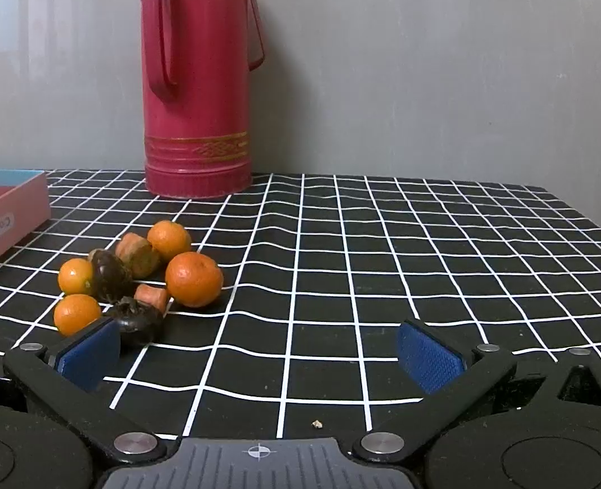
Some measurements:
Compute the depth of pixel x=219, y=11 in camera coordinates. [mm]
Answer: Its depth is about 440 millimeters.
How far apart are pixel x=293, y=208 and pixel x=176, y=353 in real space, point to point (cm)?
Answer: Roughly 28.2 centimeters.
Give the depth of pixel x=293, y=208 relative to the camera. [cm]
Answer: Around 50.2 centimeters.
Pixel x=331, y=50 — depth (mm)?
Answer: 587 millimeters, roughly.
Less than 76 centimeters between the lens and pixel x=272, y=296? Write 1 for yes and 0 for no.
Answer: 1
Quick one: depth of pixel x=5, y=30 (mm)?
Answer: Looks like 557 millimeters.
